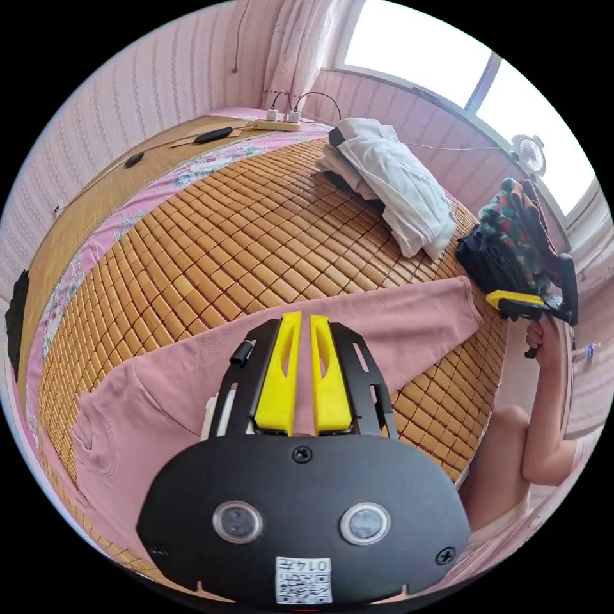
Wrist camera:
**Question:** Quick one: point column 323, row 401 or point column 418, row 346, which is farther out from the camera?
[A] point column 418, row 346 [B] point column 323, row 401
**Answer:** A

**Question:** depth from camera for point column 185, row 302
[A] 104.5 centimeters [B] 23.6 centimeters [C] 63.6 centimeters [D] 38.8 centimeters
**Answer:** B

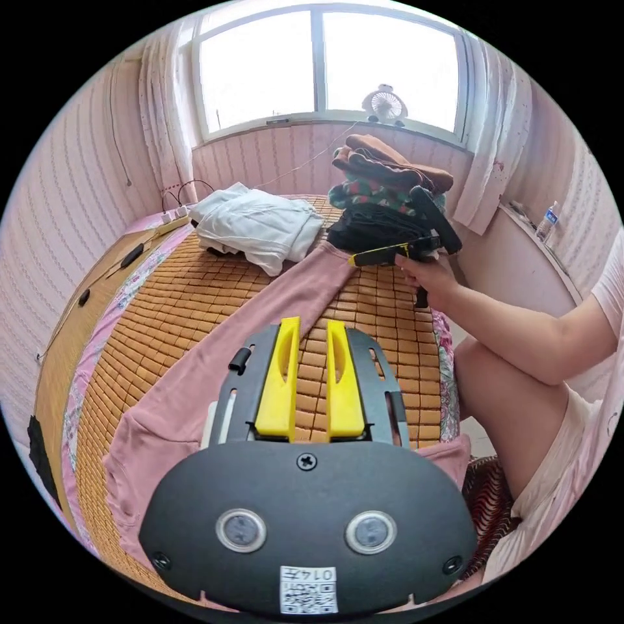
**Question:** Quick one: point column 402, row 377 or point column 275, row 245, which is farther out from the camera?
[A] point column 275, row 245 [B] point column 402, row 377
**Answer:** A

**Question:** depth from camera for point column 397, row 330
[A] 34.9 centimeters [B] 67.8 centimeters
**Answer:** A

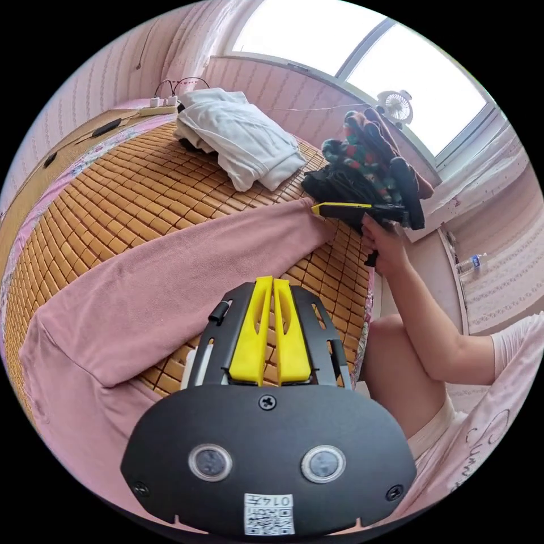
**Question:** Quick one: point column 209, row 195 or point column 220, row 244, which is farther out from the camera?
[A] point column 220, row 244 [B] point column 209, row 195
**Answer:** B

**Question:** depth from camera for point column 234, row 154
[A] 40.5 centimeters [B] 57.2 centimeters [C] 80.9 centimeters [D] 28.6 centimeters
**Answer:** D

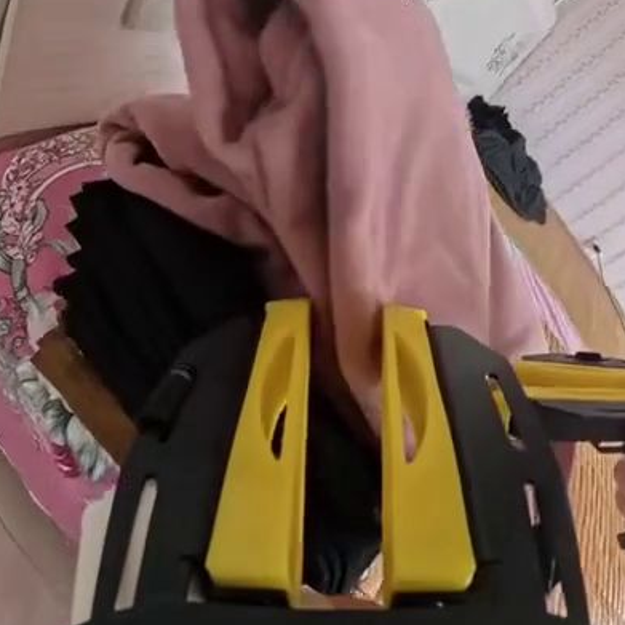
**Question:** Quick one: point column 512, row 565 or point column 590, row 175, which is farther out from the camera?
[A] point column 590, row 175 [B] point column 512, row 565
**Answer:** A

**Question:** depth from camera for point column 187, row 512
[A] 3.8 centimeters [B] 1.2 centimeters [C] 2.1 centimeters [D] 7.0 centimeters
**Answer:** D

